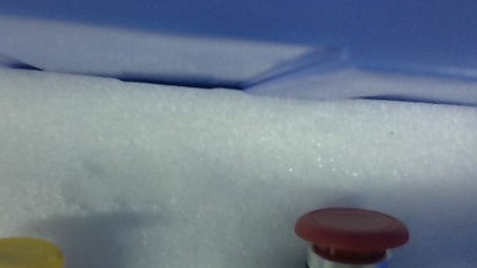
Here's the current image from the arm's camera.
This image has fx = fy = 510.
- At what distance from the camera does the red button appear? In centimeters, please. Reply in plain English.
- The depth is 17.7 centimetres.
- How long is the red button from one end to the other? In centimeters, please. Reply in plain English.
- Around 3.8 centimetres long.
